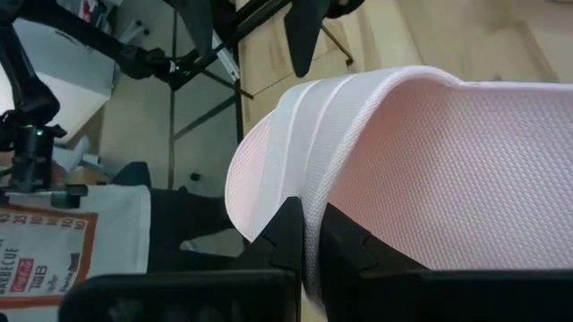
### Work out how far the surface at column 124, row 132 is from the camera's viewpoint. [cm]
313.2 centimeters from the camera.

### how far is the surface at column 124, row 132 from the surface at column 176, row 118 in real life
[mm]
~1051 millimeters

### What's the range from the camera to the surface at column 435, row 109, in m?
It's about 0.137 meters away.

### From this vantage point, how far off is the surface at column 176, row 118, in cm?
It's 247.7 centimeters away.

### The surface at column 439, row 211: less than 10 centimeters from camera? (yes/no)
no

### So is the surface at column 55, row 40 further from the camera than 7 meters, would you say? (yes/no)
no

